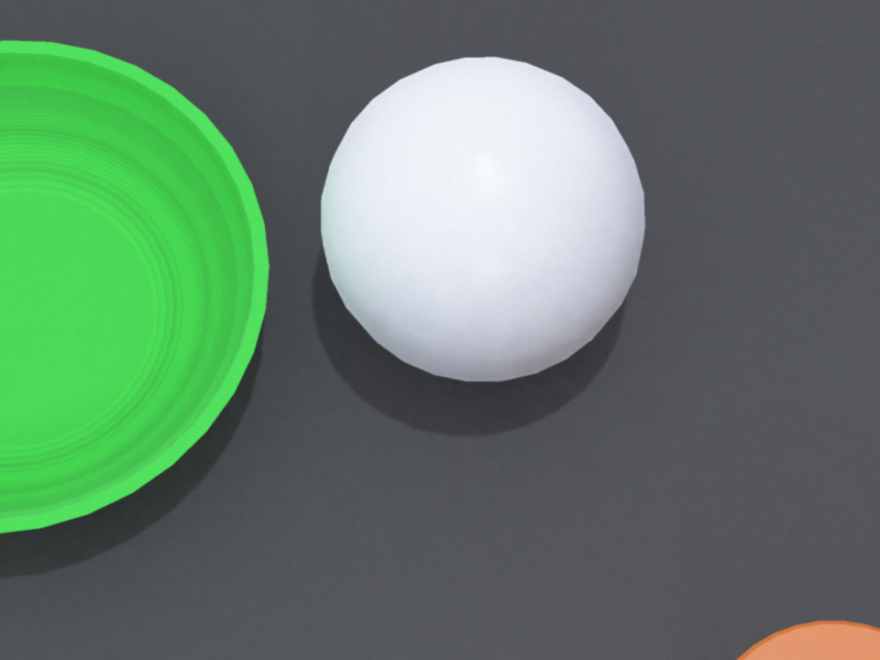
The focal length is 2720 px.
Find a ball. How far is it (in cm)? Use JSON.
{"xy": [482, 219], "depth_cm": 53.6}
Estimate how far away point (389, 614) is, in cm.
57.2
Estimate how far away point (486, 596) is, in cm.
57.3
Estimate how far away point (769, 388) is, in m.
0.59
